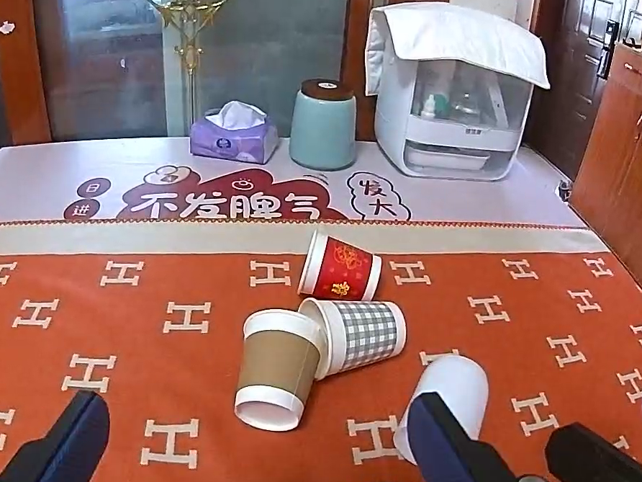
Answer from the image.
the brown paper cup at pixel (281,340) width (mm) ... 60
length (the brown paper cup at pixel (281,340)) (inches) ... 4.0
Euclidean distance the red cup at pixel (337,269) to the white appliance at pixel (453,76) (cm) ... 45.0
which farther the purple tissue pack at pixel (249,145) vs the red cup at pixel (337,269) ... purple tissue pack
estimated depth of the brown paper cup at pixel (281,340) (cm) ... 36.1
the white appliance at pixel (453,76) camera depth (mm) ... 643
